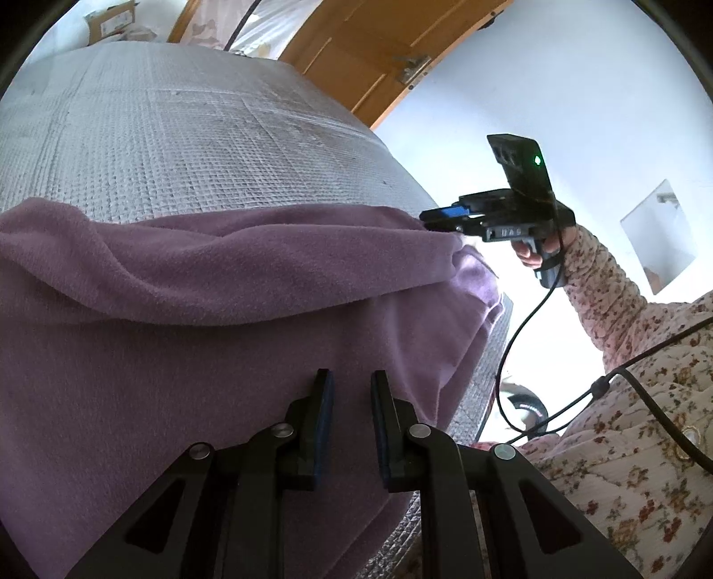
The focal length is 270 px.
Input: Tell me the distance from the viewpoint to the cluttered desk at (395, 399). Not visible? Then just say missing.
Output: missing
Input: Point to the silver quilted table cover. Not visible? Then just say missing.
Output: (178, 133)
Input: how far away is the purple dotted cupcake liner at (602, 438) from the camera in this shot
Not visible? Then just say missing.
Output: missing
Input: Find the purple fleece garment. Give the pixel, then the depth in cm. Not visible? Then just say missing.
Output: (200, 311), 9.1 centimetres
Input: Is the gap between the camera and the spot at pixel (392, 257) smaller than 30 centimetres? True or false?
Output: true
Input: Depth reading at the spot at pixel (192, 244)?
Output: ~10.2 centimetres
